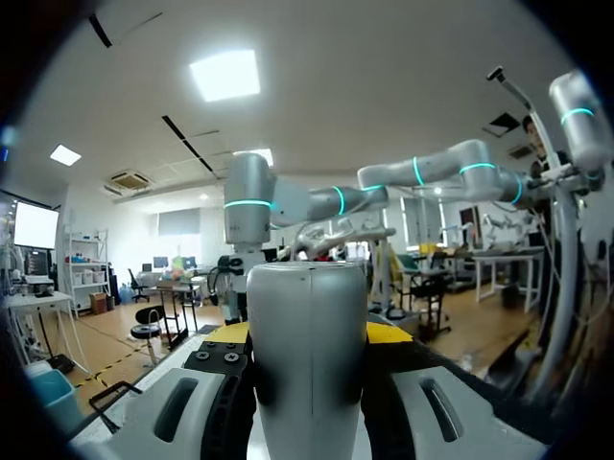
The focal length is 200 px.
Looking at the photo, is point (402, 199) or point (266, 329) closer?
point (266, 329)

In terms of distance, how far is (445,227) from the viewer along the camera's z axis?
4.222 meters

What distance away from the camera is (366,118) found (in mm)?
2220

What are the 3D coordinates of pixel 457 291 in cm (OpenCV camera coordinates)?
(286.5, 108.0, 315.4)

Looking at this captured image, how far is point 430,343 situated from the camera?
5.246 ft

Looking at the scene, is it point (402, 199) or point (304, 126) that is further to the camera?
point (402, 199)

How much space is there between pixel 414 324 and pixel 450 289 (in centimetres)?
192.3

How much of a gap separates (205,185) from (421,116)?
401.3 cm

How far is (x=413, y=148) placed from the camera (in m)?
2.943

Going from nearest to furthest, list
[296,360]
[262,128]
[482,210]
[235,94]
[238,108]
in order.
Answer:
[296,360] < [235,94] < [238,108] < [262,128] < [482,210]

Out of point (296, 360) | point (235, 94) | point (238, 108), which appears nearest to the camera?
point (296, 360)

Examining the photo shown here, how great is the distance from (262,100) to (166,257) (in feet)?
14.923

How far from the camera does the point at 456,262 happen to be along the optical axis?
365.6 cm

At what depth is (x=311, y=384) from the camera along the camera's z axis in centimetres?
6.6

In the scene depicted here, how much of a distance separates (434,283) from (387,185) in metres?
1.990

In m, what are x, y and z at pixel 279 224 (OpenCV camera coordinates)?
(-0.073, -0.028, 0.463)

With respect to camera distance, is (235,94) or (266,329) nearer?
(266,329)

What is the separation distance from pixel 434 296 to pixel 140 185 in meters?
5.391

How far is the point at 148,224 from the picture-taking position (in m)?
4.340

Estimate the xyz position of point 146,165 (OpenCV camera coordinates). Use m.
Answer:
(-2.776, -1.209, 2.409)

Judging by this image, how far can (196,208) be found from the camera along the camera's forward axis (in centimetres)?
457.5

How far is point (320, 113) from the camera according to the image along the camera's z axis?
2132 mm

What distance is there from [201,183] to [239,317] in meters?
4.107
